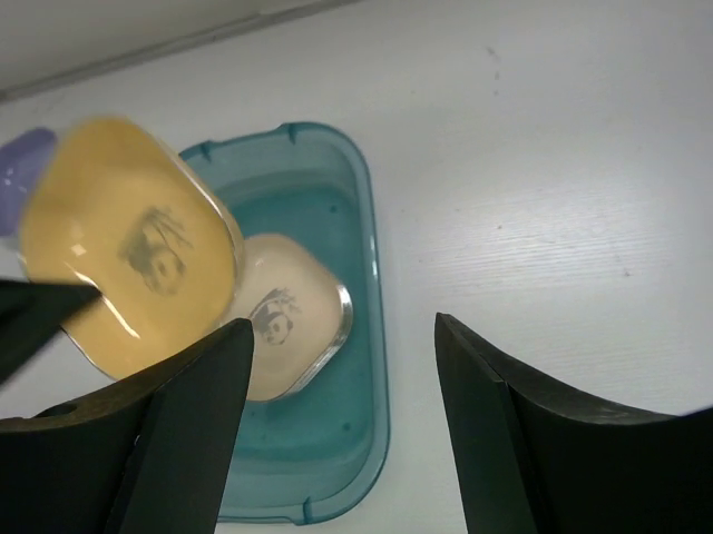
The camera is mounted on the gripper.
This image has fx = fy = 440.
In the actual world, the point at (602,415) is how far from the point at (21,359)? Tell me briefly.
approx 29.5cm
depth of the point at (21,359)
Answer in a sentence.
It's about 24.9cm away.
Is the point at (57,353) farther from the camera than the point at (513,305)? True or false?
True
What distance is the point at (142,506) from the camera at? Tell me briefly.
Approximately 7.3cm.
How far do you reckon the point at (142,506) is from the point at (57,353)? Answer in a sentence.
The distance is about 59.1cm.
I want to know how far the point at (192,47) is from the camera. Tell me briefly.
Maybe 60.9cm.
